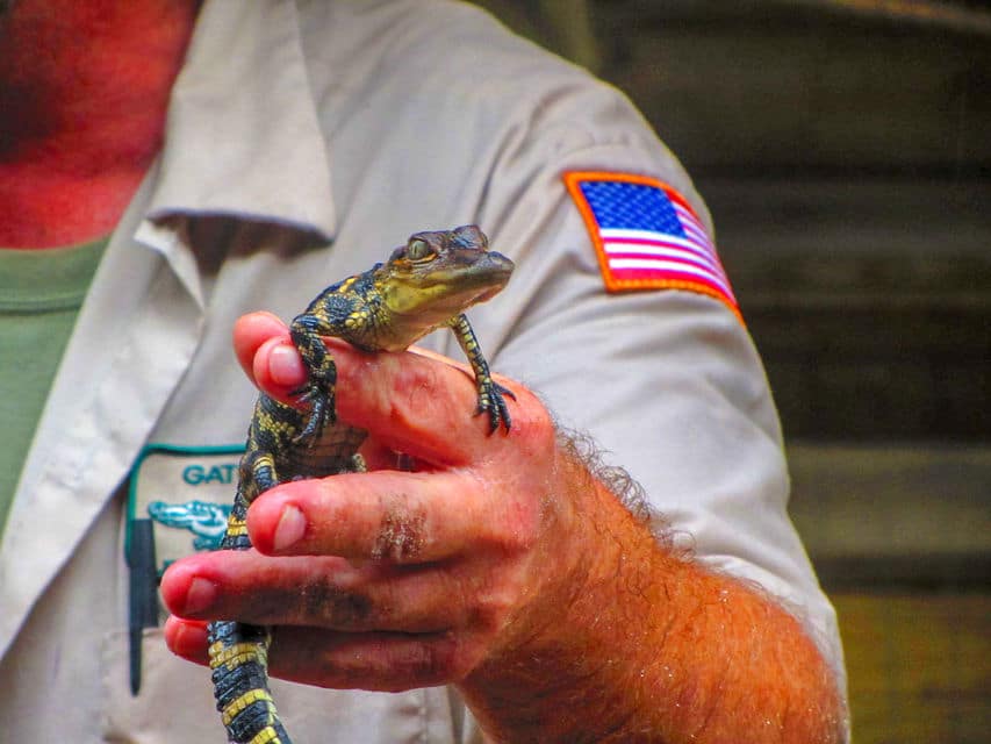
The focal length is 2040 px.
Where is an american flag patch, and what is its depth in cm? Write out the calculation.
Pixel: (646, 235)
Edge pixels: (565, 174), (737, 307)
Size in the image = √((737 - 565)² + (307 - 174)²) = 217 px
True size ≈ 8.5 cm
Depth = focal length × true size / size in the image = 2040 × 8.5 / 217 = 79.9 cm
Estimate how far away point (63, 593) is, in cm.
76.4
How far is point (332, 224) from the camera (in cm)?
79.9
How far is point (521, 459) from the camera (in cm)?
60.4
